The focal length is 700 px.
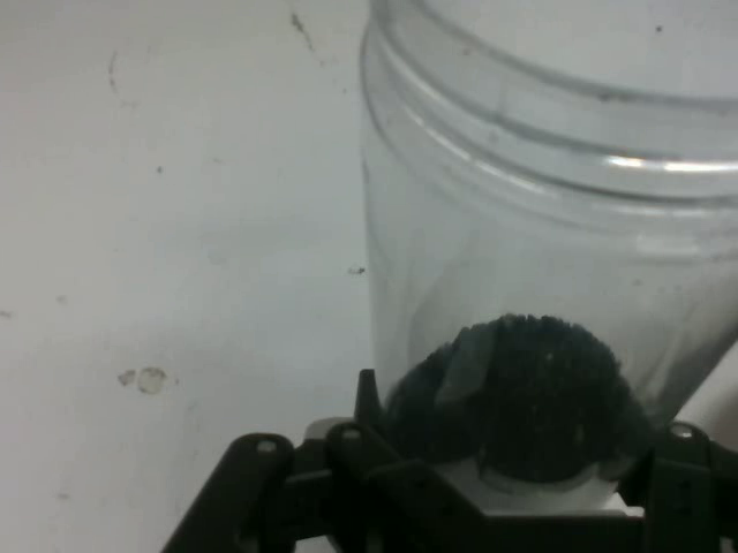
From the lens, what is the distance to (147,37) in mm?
443

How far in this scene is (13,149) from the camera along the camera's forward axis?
1.304 feet

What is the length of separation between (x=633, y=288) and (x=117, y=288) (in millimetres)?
237

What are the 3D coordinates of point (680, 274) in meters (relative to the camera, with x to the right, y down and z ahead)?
(0.136, -0.001, 0.307)

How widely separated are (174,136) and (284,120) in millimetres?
62

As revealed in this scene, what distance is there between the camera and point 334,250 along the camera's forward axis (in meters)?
0.339

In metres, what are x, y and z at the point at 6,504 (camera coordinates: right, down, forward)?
(-0.144, 0.090, 0.278)

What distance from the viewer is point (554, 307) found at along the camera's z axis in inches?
11.88

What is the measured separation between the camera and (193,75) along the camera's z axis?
0.421 meters

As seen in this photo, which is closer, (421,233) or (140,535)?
(140,535)

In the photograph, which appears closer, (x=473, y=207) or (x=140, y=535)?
(x=140, y=535)

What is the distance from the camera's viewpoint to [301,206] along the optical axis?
1.171 ft

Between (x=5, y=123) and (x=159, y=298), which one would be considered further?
(x=5, y=123)

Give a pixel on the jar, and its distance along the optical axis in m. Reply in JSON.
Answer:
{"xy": [542, 230], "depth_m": 0.317}

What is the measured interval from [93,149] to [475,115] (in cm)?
21.2

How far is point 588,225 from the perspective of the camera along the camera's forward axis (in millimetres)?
318

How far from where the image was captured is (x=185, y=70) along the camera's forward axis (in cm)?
42.4

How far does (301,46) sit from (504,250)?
201 millimetres
